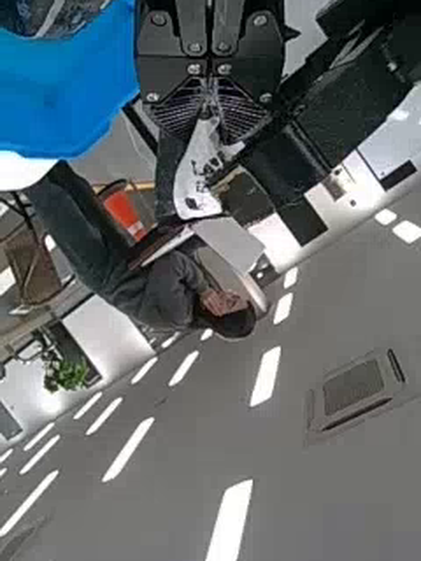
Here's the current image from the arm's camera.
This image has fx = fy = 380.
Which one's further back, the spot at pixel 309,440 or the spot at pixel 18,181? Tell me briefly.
The spot at pixel 309,440 is the farther one.
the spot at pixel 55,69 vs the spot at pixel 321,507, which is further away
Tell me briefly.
I'd go with the spot at pixel 321,507.
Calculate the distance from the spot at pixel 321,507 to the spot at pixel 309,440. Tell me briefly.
My estimate is 62 cm.
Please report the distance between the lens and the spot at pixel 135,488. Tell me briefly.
That's 406 cm.
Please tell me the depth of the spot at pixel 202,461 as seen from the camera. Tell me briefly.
370 cm or so.
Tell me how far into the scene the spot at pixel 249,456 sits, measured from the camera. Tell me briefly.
Somewhere near 331 cm.
